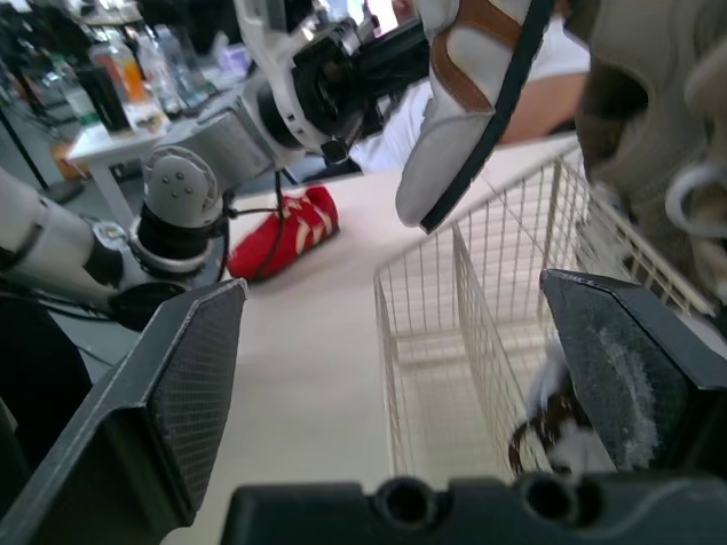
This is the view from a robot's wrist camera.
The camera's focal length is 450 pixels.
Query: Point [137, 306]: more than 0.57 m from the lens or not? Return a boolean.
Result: False
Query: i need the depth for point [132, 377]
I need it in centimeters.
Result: That's 6 cm.
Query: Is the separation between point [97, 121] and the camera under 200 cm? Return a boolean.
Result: True
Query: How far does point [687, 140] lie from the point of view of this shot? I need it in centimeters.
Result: About 18 cm.
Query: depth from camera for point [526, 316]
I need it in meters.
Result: The camera is 0.42 m from point [526, 316].
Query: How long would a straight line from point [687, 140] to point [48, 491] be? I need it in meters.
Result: Around 0.23 m.
